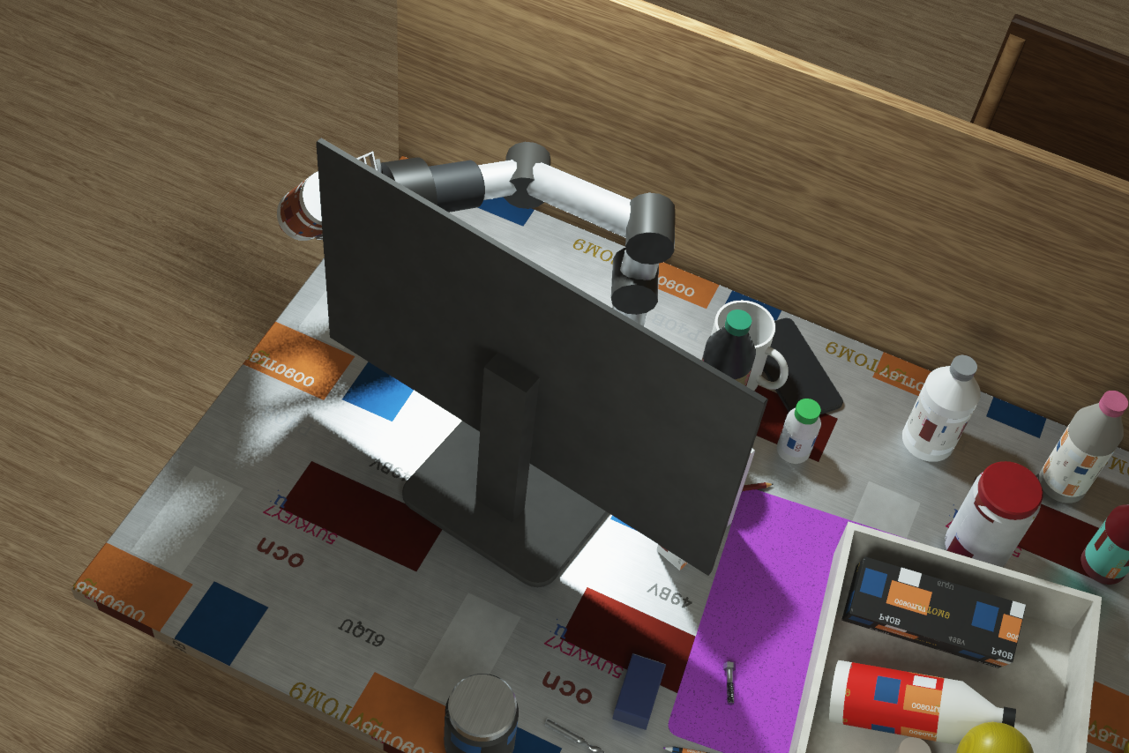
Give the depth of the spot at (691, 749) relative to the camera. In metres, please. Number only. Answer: 1.69
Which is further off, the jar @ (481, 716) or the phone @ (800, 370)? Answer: phone
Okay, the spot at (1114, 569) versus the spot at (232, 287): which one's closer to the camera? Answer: spot at (1114, 569)
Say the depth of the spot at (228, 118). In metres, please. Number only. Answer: 3.48
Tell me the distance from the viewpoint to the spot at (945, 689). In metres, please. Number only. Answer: 1.66
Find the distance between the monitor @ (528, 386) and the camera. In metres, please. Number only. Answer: 1.63
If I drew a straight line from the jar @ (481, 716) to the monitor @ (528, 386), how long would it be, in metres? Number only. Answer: 0.35
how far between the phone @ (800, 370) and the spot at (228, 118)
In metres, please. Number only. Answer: 1.91
